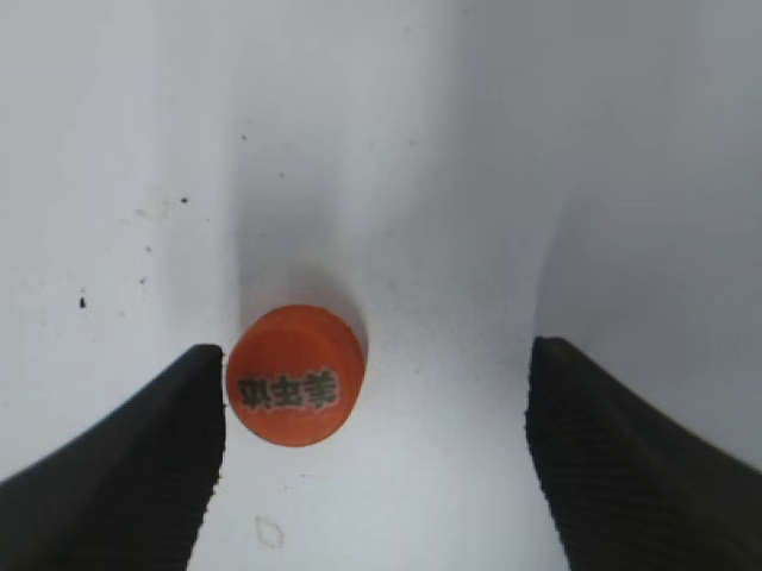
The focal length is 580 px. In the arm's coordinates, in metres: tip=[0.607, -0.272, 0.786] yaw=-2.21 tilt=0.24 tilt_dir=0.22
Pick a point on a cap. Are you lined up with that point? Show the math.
Cap: at (295, 374)
Going straight down, the gripper lands at: (386, 364)
Offset right in the picture ≈ -0.017 m
Offset up in the picture ≈ 0.002 m
Picture right, in the arm's axes = (cos(yaw), sin(yaw)) = (cos(-2.21), sin(-2.21)) = (-0.597, -0.803)
Picture up, in the arm's axes = (-sin(yaw), cos(yaw)) = (0.803, -0.597)
Move = offset right * picture right + offset up * picture up = -0.017 * (-0.597, -0.803) + 0.002 * (0.803, -0.597) = (0.012, 0.012) m
New position = tip + move = (0.607, -0.272) + (0.012, 0.012) = (0.619, -0.260) m
Distance to move = sqrt(0.012^2 + 0.012^2) = 0.017 m
Lined up (within 0.02 m)? 0.017 < 0.02, so yes
